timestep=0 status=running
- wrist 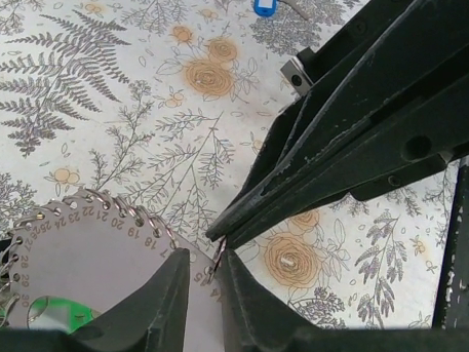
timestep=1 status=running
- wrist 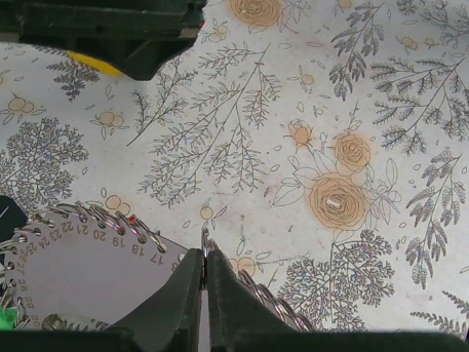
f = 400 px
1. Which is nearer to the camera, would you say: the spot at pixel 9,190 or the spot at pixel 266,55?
The spot at pixel 9,190
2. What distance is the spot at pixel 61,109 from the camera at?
Approximately 263 mm
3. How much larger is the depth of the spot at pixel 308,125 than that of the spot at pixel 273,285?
Approximately 51 mm
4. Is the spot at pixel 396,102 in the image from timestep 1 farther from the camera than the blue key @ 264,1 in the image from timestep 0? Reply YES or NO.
NO
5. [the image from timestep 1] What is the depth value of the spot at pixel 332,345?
Approximately 32 mm
